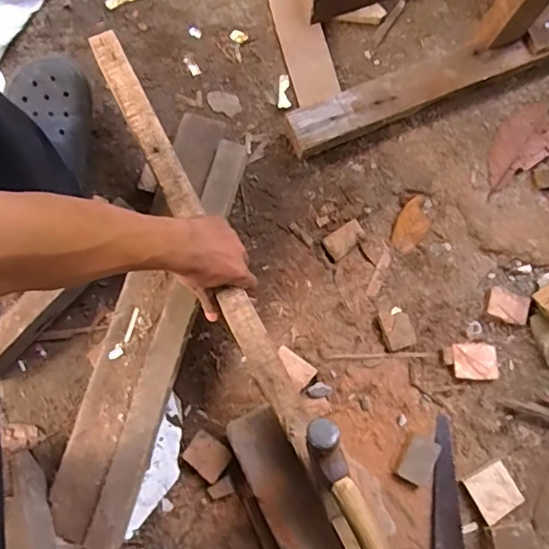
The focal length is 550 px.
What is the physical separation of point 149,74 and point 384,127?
356 millimetres

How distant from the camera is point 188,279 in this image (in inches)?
22.90

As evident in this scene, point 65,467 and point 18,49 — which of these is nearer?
point 65,467

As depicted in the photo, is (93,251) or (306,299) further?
(306,299)

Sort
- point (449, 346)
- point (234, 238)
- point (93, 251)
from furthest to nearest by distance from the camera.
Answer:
point (449, 346) > point (234, 238) > point (93, 251)

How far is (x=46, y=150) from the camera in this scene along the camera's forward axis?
1.910 ft

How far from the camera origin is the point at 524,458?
747mm

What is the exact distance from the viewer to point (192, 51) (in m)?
0.81

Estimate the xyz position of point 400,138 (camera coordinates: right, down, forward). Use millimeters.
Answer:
(184, -198, 803)

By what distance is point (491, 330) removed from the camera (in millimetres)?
780

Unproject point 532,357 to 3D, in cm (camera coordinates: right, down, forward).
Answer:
(35.4, 11.3, 77.6)

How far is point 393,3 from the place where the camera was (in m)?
0.82

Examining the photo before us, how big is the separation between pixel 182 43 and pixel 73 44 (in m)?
0.16

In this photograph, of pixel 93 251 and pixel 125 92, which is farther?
pixel 125 92

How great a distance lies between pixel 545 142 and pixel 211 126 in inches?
18.75

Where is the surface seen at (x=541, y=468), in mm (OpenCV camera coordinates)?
(346, 251, 741)

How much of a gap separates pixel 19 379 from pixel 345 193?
0.53m

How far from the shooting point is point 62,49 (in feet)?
2.60

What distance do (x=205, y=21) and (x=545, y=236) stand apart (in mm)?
588

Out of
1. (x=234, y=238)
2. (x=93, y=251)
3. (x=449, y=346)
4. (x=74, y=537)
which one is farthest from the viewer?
(x=449, y=346)

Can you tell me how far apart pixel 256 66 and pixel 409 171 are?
275mm

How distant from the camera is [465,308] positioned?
0.79 metres

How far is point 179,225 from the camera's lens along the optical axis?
52.7 centimetres
